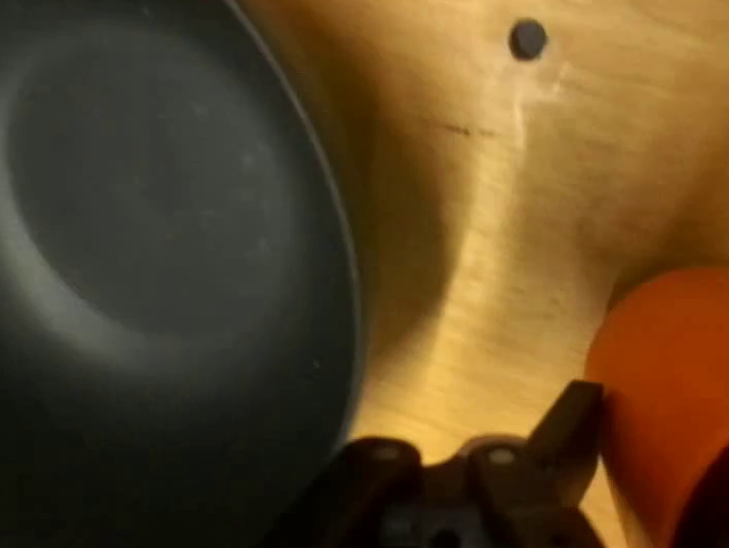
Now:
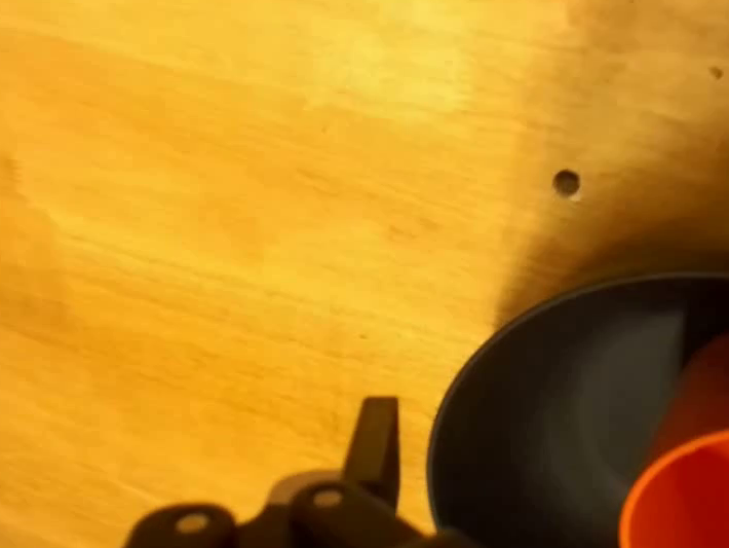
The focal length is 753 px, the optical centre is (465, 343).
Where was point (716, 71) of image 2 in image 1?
out of view
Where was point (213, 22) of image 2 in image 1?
out of view
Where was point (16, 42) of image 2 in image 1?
out of view
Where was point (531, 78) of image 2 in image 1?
out of view
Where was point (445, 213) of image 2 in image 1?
out of view
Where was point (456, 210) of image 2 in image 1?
out of view
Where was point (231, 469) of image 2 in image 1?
out of view
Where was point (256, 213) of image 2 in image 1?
out of view
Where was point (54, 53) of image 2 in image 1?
out of view
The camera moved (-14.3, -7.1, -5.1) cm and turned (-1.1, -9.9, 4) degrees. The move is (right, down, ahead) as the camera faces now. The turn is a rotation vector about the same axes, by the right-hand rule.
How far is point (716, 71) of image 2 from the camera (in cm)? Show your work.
Match in image 1: out of view, so can't triangulate
Depth: about 22.7 cm
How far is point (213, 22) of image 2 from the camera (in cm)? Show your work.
Match in image 1: out of view, so can't triangulate
Depth: about 27.3 cm
